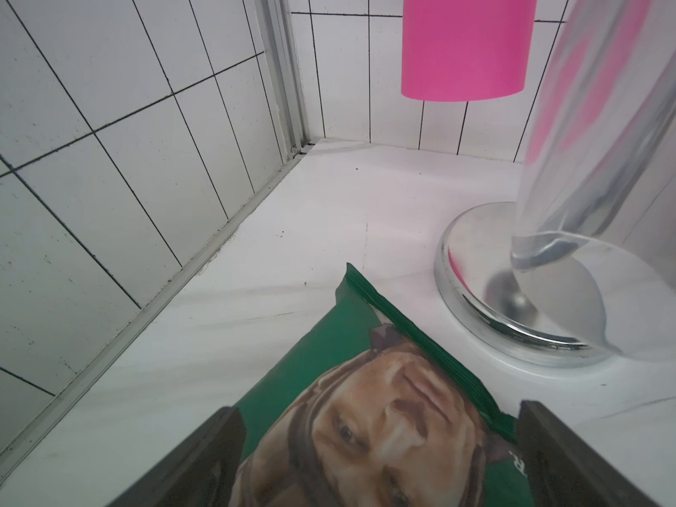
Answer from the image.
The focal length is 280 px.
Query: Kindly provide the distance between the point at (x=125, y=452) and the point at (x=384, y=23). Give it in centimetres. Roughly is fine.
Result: They're about 44 centimetres apart.
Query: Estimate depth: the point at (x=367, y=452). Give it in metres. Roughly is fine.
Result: The depth is 0.11 metres.
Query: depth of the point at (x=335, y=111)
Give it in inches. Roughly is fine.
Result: 17 inches.
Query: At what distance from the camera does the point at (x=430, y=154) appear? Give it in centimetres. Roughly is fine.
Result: Roughly 40 centimetres.
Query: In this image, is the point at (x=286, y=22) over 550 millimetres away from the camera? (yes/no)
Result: No
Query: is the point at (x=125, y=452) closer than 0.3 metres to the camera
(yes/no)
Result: Yes
